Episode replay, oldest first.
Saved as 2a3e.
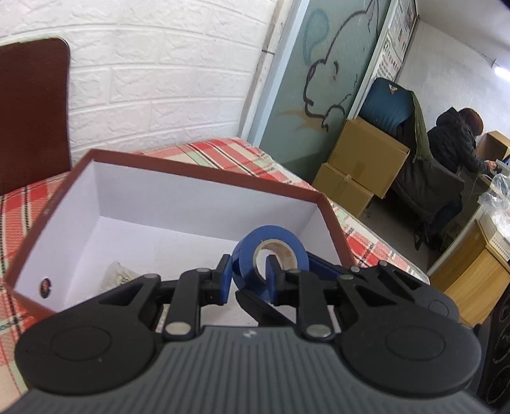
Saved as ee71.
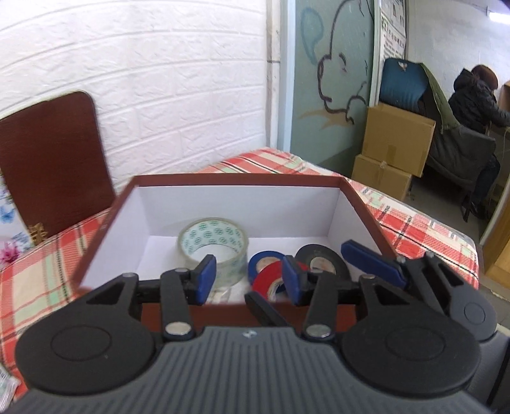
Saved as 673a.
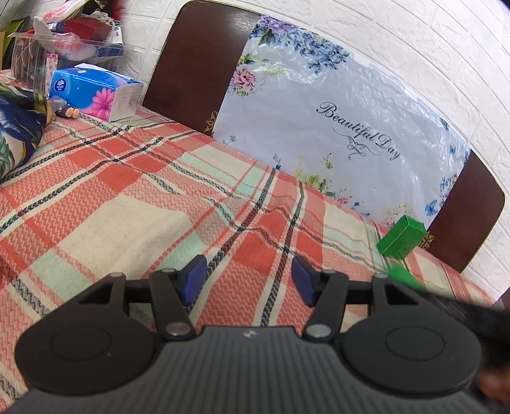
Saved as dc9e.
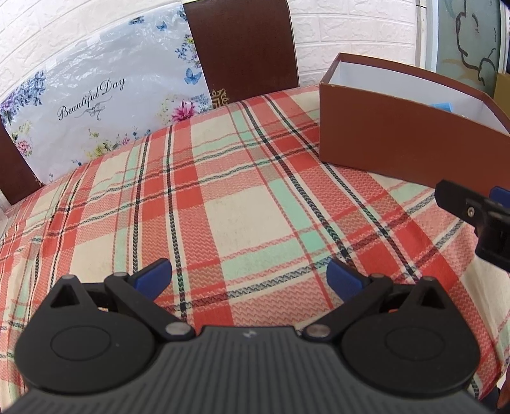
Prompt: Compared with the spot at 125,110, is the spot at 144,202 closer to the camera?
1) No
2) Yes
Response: 2)

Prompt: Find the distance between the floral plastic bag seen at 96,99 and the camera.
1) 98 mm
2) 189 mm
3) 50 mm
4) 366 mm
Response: 4)

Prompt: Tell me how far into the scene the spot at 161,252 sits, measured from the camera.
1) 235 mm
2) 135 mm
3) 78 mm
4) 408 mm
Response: 1)

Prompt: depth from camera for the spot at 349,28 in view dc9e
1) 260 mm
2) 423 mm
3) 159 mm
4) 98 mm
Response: 2)

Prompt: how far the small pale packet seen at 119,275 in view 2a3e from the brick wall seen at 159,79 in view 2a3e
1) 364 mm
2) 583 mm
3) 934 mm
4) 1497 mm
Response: 1)

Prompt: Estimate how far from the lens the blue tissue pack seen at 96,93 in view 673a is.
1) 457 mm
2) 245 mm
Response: 2)

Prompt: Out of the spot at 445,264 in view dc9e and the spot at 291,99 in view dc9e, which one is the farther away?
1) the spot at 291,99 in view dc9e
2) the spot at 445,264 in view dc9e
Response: 1)

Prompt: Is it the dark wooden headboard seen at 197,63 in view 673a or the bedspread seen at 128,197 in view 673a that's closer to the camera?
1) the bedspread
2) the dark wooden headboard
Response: 1)

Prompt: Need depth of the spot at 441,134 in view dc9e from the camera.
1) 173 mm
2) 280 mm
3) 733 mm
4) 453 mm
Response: 1)

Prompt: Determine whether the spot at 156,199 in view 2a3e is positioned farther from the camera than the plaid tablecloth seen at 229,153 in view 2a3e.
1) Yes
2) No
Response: 2)

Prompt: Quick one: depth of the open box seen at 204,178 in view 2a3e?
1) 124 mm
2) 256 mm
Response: 2)

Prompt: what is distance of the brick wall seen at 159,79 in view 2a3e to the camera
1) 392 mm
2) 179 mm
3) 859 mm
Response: 1)

